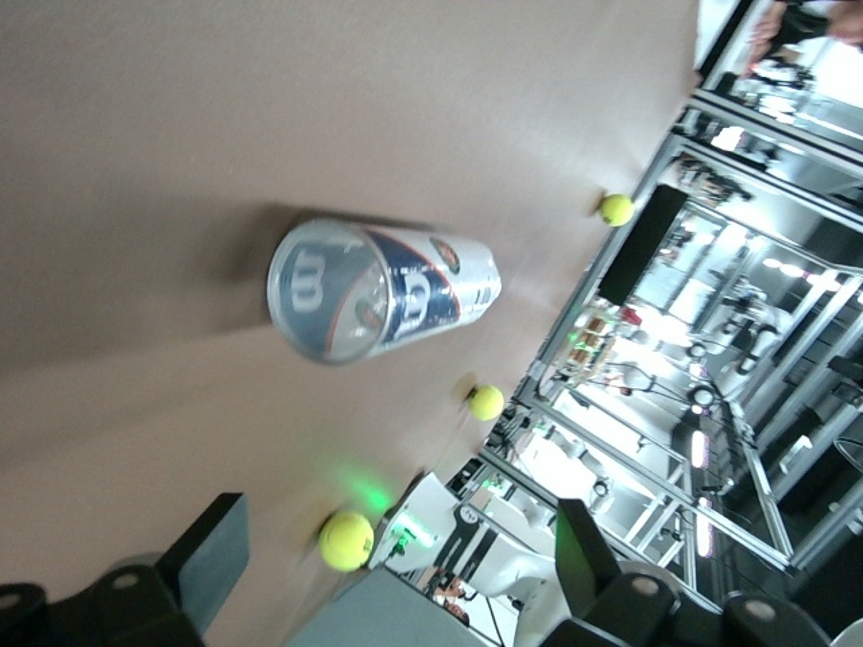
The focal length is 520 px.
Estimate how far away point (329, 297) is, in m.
0.27
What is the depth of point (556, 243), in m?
0.90
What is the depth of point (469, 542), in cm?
96.7
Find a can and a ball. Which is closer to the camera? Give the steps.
Can: pixel (367, 313), depth ~ 27.3 cm
Ball: pixel (345, 539), depth ~ 62.4 cm
Comparison: 27.3 < 62.4
Closer to the camera: can
